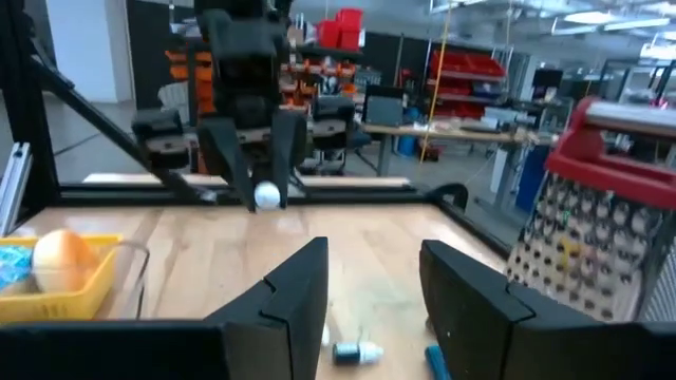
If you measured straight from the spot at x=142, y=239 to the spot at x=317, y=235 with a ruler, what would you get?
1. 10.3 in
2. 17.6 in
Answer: 1
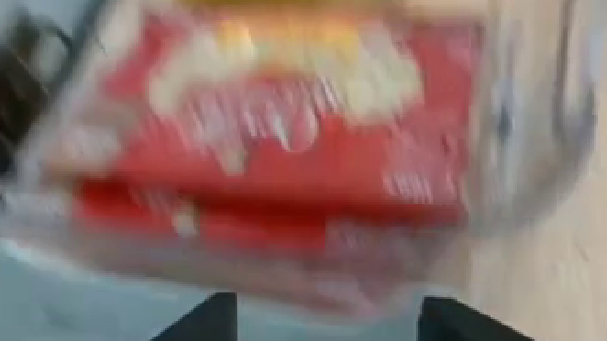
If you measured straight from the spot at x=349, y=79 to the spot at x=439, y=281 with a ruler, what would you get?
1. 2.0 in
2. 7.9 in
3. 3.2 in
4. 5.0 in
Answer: 3
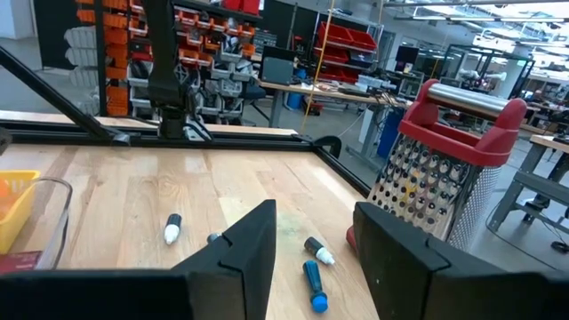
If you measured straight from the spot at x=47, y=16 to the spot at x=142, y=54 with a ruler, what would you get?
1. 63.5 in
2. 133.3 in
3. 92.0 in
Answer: 3
